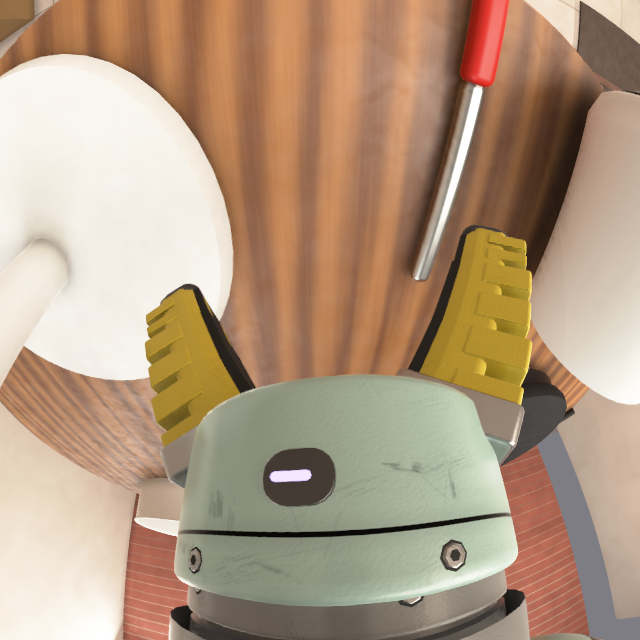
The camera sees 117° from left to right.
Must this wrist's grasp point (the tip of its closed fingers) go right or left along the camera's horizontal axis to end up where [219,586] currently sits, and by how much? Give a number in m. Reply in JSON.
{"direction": "left", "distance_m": 0.017}

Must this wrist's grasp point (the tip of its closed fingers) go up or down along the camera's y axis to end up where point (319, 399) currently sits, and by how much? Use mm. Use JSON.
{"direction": "down", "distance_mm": 23}

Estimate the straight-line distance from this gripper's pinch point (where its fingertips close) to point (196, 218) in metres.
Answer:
0.198

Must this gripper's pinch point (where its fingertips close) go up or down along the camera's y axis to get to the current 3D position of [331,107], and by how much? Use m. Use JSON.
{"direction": "up", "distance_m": 0.166}

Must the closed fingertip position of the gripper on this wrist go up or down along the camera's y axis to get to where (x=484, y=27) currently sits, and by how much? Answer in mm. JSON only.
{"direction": "up", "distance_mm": 219}

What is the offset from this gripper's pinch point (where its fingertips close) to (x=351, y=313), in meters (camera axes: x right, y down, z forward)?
(0.034, 0.004, 0.264)

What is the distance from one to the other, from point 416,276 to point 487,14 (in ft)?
0.894

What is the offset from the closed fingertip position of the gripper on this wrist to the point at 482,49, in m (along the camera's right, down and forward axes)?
(0.125, -0.204, 0.040)

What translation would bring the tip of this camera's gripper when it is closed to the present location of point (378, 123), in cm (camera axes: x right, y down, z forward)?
(4.6, -15.8, 11.2)

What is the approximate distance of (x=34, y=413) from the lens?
1.788ft

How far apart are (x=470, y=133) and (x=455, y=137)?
0.57 inches

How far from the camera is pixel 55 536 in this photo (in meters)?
1.020

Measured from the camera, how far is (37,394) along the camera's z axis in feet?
1.586

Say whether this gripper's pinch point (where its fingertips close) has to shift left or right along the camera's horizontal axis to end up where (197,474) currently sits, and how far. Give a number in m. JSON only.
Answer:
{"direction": "left", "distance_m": 0.025}

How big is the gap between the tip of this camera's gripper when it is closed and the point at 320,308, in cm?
25.5

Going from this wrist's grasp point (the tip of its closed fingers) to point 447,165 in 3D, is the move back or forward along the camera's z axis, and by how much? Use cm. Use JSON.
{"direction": "forward", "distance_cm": 12.3}

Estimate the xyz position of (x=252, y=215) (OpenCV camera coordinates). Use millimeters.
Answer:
(-65, -101, 285)

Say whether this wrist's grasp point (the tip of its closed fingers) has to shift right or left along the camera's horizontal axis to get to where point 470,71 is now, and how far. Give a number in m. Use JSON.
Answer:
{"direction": "right", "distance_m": 0.118}

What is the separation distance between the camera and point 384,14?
16.0cm
